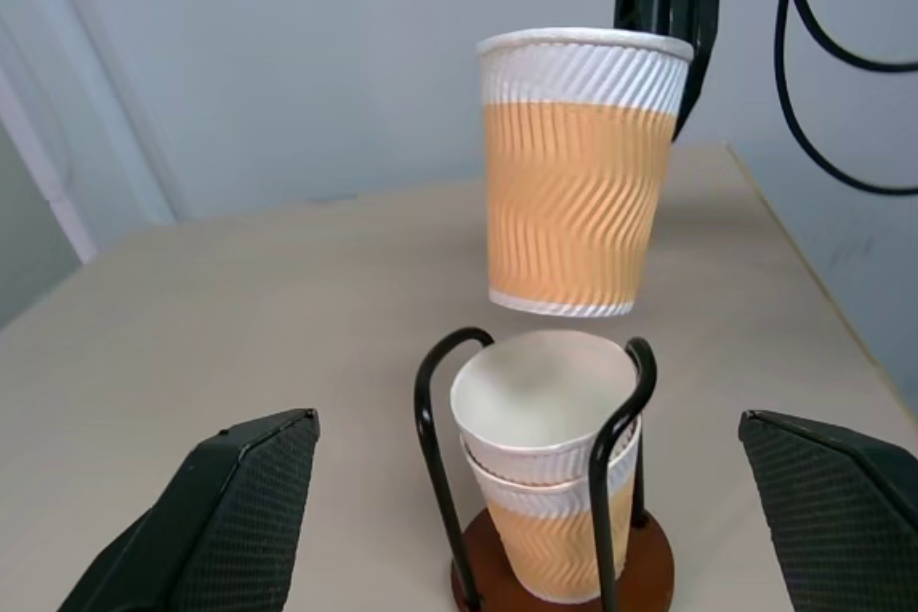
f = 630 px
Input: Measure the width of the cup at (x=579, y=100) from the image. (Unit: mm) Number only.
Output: 59
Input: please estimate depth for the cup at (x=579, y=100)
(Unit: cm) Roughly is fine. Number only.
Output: 19
